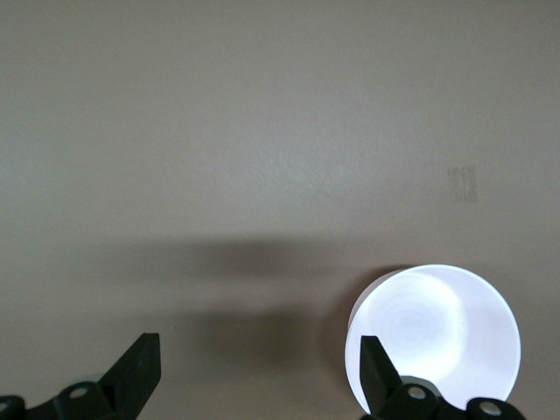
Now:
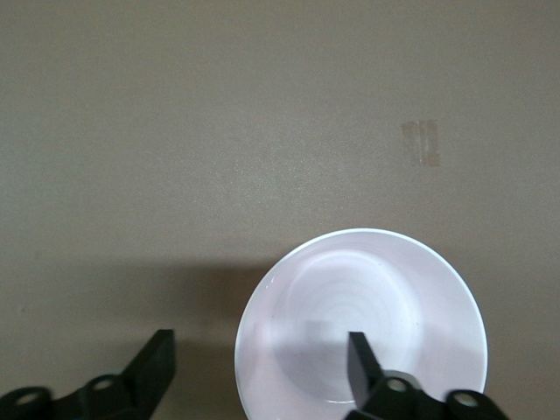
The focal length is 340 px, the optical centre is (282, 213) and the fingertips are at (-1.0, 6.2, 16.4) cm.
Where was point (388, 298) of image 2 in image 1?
[442, 306]
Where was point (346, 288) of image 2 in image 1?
[411, 299]
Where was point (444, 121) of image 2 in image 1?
[481, 166]
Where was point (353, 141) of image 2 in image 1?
[407, 183]
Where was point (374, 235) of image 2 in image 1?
[440, 269]
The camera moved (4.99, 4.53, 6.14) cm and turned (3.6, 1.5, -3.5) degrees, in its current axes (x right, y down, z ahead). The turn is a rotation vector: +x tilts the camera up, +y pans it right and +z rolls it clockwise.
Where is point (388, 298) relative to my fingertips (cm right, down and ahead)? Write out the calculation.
Match in image 1: (442, 306)
Lens distortion: small
Corrected for the turn = (442, 306) rotated by (-3.6, -1.5, 3.5) degrees = (428, 338)
Shift in x = 428 − 388 = 40 px
Pixels from centre = 428 − 282 = 146 px
Depth = (focal length × move right − pixels from centre × move ahead) ÷ shift = (340 × 4.99 − 146 × 6.14) ÷ 40 = (1696.6 − 896.44) ÷ 40 = 800.16 ÷ 40 = 20.0 cm
Right of the camera = (x − centre x) × depth ÷ focal length = (388 − 282) × 20.0 ÷ 340 = 6.2 cm
Down from the camera = (y − centre y) × depth ÷ focal length = (298 − 213) × 20.0 ÷ 340 = 5.0 cm
From the fingertips = (right, down, depth) − fingertips = (6.2, 5.0, 20.0) − (-1.0, 6.2, 16.4) = (7.2, -1.2, 3.6) cm
Would closing now pinch that exact spot? no
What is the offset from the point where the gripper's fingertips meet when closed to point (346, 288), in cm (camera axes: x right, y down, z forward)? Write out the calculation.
Match in image 1: (411, 299)
Lens distortion: small
Corrected for the turn = (411, 299) rotated by (-3.6, -1.5, 3.5) degrees = (397, 329)
Shift in x = 397 − 346 = 51 px
Pixels from centre = 397 − 282 = 115 px
Depth = (focal length × move right − pixels from centre × move ahead) ÷ shift = (340 × 4.99 − 115 × 6.14) ÷ 51 = (1696.6 − 706.1) ÷ 51 = 990.5 ÷ 51 = 19.4 cm
Right of the camera = (x − centre x) × depth ÷ focal length = (346 − 282) × 19.4 ÷ 340 = 3.7 cm
Down from the camera = (y − centre y) × depth ÷ focal length = (288 − 213) × 19.4 ÷ 340 = 4.3 cm
From the fingertips = (right, down, depth) − fingertips = (3.7, 4.3, 19.4) − (-1.0, 6.2, 16.4) = (4.7, -1.9, 3.0) cm
Would closing now pinch that exact spot? no
